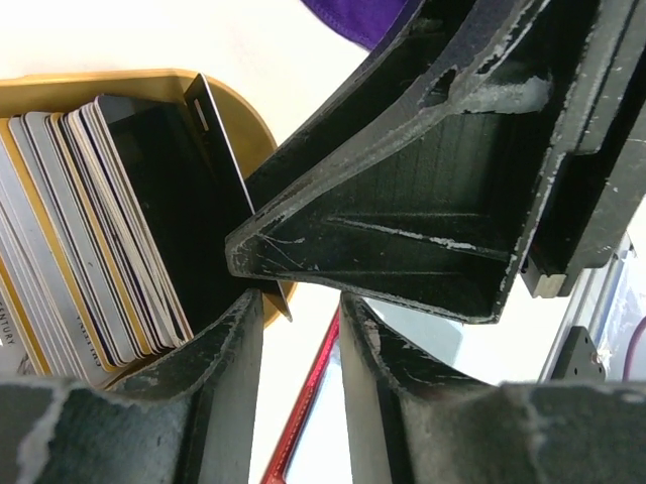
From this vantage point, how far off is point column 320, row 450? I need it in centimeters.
The camera is 22.4 cm from point column 320, row 450.

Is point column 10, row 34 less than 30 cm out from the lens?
yes

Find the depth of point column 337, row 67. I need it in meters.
Maybe 0.268 m.

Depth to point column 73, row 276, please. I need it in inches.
Its depth is about 5.2 in.

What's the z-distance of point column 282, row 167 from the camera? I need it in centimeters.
15.0 cm from the camera.

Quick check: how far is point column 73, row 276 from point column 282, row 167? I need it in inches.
My estimate is 3.0 in.

